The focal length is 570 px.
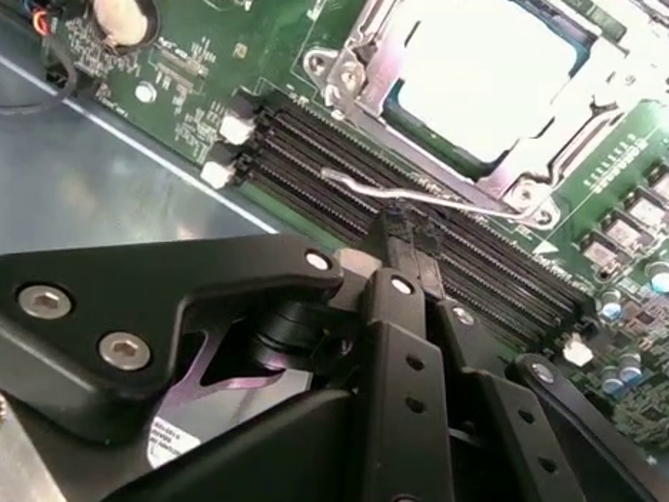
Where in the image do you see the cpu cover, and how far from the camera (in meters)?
[358,52], 0.182 meters

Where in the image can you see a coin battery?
[122, 9]

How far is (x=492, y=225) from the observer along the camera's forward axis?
20.5 cm

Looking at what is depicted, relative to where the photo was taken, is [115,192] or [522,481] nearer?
[522,481]

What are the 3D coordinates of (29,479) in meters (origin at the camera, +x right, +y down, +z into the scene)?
(-0.036, 0.027, 0.066)

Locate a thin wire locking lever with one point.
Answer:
(449,202)

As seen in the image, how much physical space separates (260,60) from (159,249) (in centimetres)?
12.4

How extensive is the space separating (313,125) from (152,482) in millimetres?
159

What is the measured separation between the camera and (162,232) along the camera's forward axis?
202mm

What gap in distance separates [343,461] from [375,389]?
12mm

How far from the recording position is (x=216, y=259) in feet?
0.321

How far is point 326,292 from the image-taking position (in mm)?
110

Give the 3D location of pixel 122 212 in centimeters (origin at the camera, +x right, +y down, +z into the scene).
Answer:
(-7.3, -1.3, 19.9)

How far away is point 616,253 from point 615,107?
0.054 m

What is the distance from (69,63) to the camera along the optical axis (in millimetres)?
207

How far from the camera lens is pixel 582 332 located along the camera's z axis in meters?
0.202

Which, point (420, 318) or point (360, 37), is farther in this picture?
point (360, 37)

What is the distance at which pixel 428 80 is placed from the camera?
17.8 centimetres

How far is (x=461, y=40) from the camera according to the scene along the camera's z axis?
0.555 ft
